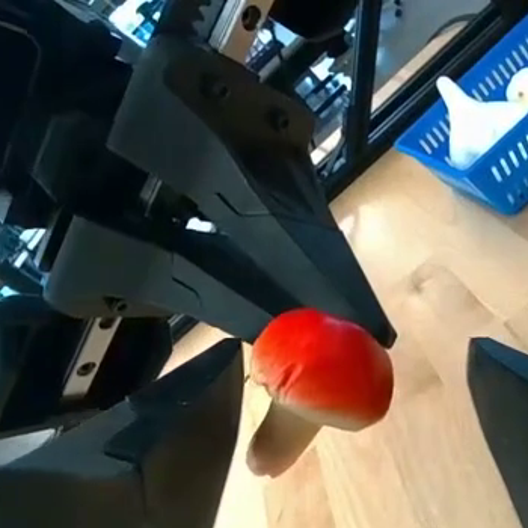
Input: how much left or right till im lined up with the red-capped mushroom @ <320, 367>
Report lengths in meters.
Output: left by 0.010
